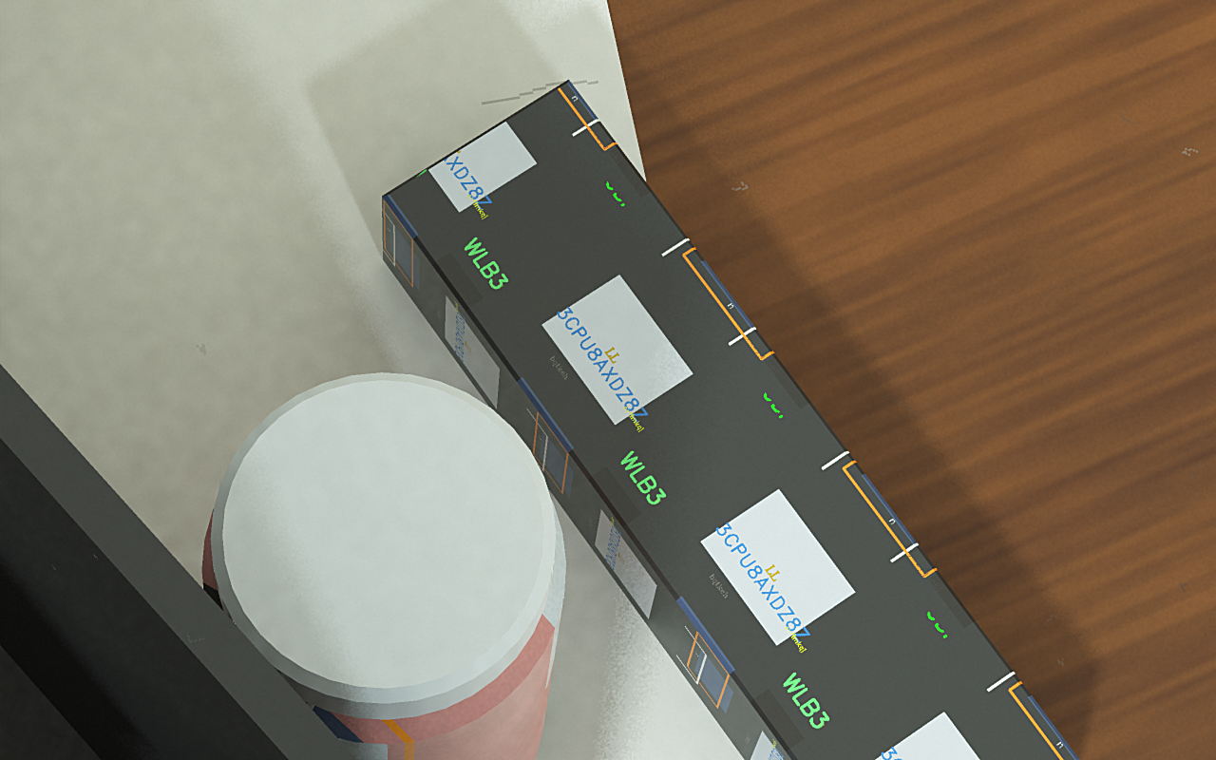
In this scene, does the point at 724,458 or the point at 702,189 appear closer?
the point at 724,458

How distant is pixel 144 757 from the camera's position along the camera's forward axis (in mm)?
600

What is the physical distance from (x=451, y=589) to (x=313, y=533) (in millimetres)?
24

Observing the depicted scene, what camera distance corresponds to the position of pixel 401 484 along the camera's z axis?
22.22 inches

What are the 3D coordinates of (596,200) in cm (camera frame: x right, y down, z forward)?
(-0.2, -3.5, 67.8)

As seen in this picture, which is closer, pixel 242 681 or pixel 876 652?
pixel 242 681

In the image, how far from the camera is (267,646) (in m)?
0.555

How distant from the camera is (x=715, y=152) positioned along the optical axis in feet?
2.376

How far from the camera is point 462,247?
67.3 centimetres

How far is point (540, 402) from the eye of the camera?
0.664 m

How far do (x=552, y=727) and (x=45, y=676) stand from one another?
100 mm

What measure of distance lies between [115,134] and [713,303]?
0.134 metres

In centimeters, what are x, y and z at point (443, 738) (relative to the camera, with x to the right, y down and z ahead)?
(-2.7, 5.9, 57.5)

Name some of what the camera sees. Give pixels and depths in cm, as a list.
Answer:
- jar (395, 567): 56.0 cm

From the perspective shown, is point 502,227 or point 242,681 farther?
point 502,227

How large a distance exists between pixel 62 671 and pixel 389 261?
0.129 metres

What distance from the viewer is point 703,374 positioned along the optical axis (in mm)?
667

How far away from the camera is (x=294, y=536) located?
0.560 meters
